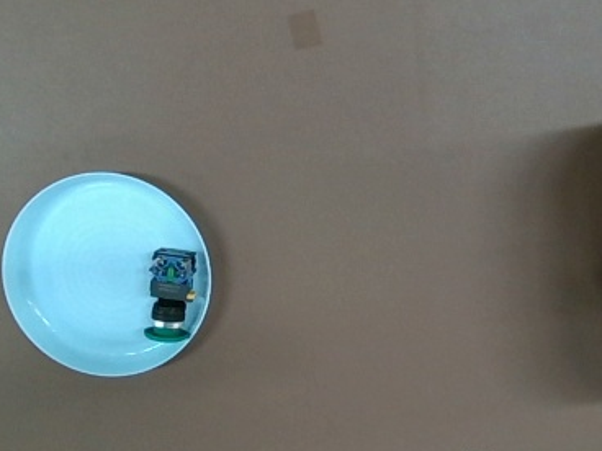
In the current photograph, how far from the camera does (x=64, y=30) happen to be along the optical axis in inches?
21.56

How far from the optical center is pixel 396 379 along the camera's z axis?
1.913 ft

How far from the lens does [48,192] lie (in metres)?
0.551

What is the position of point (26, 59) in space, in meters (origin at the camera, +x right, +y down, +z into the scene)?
(-0.237, -0.144, 0.553)

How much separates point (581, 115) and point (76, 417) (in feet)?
1.760

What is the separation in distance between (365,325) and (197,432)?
189 mm

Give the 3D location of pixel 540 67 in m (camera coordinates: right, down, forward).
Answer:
(0.205, -0.135, 0.536)

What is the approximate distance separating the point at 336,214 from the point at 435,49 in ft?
0.543

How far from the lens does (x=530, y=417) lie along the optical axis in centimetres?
58.3

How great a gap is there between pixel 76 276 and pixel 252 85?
9.21 inches

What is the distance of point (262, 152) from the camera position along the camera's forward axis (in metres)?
0.557

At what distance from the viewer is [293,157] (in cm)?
55.6

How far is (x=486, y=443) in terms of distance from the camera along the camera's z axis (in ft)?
1.931

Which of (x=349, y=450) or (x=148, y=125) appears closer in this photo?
(x=148, y=125)

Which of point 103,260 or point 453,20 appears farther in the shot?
point 103,260

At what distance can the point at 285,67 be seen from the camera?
545 millimetres

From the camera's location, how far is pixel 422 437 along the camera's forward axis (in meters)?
0.590

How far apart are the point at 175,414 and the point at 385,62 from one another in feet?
1.225

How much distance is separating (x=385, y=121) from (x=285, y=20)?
0.121 meters

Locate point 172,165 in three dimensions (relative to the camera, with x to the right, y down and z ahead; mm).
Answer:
(-113, -53, 562)

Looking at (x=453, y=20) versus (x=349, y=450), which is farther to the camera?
(x=349, y=450)
